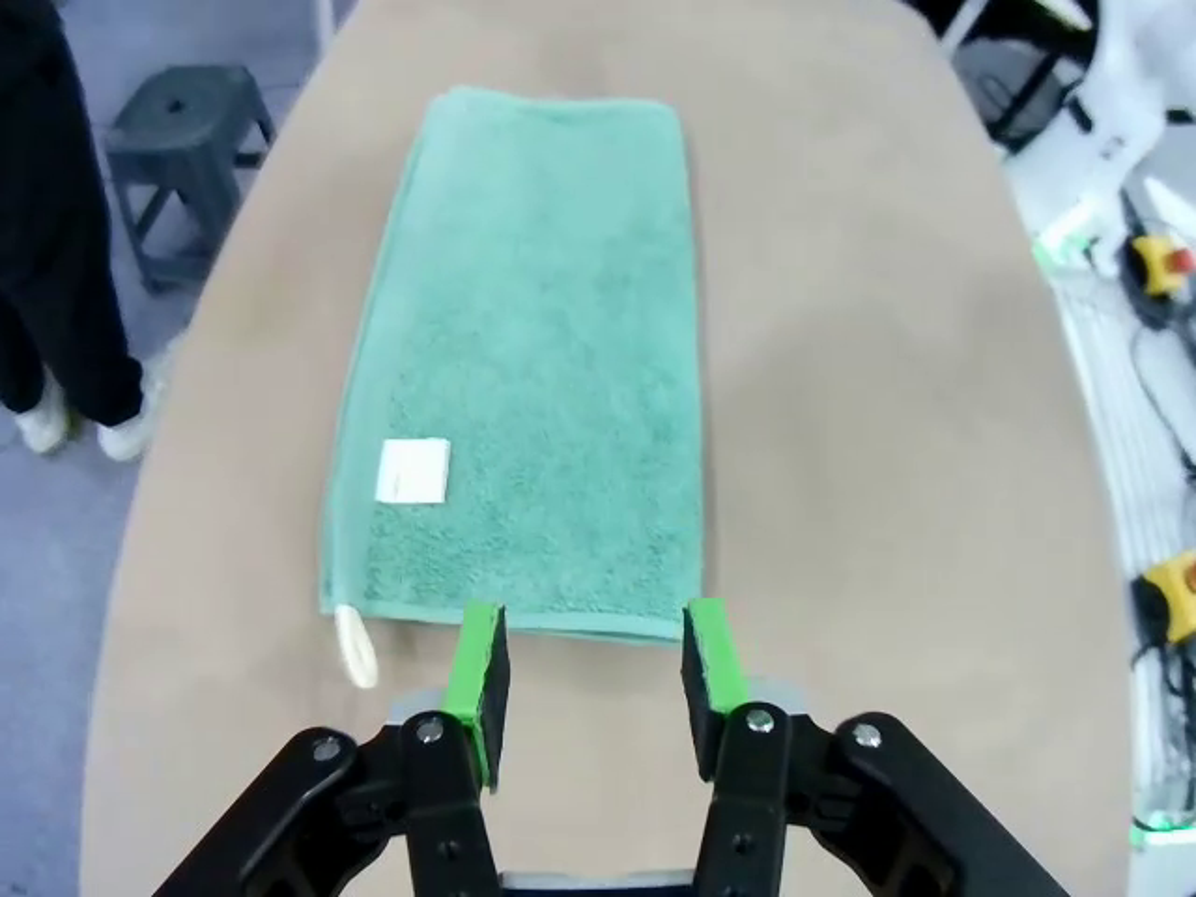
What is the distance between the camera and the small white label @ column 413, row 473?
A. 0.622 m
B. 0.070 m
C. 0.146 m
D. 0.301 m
D
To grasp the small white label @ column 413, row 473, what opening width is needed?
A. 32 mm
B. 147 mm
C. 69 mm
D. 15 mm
A
